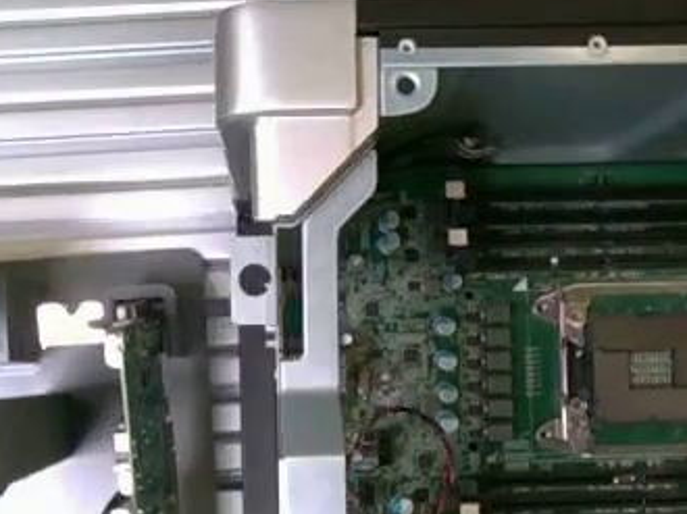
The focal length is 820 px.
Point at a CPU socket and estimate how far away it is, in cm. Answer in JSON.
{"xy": [650, 373], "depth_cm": 35.8}
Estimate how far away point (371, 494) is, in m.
0.35
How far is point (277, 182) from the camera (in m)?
0.21
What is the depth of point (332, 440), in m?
0.21
